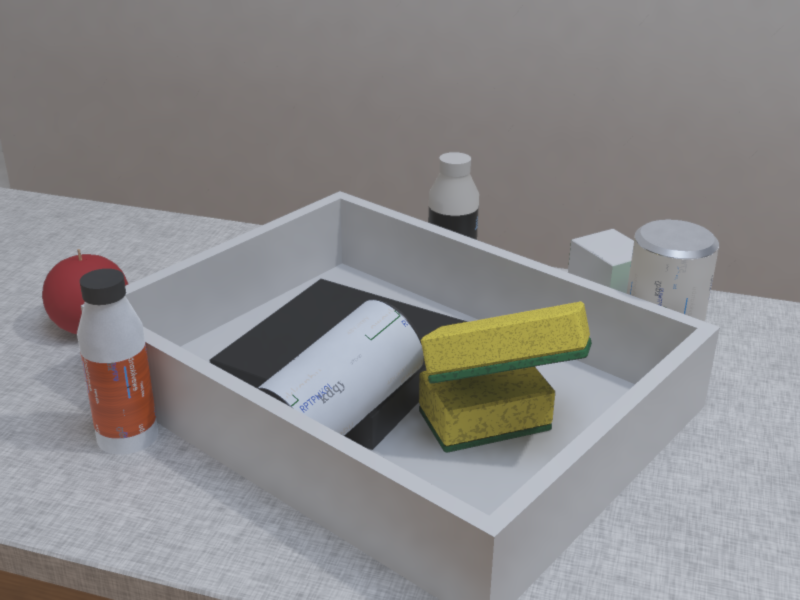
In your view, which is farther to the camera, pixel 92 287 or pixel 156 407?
pixel 156 407

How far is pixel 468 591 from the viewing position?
1.926 feet

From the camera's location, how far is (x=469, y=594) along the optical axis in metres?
0.59

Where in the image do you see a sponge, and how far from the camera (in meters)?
(486, 408), 0.721 meters

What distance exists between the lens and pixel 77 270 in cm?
84.3

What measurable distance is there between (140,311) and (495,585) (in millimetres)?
390

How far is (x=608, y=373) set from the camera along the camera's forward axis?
824 mm

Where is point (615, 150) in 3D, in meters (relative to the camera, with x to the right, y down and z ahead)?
(0.278, -0.193, 1.260)

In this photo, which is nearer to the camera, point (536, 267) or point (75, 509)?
point (75, 509)

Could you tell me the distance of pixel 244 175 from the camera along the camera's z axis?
4.744ft

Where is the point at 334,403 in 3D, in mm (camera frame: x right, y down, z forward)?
(-46, 72, 684)

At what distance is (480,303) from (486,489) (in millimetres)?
235

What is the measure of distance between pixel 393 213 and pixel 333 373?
27.7 centimetres

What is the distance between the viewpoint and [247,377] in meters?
0.77

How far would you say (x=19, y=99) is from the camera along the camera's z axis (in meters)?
1.50

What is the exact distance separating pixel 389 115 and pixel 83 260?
23.04 inches

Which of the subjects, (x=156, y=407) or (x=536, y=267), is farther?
(x=536, y=267)

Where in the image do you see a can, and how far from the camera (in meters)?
(350, 367), 0.696 meters

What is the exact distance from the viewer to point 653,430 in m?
0.71
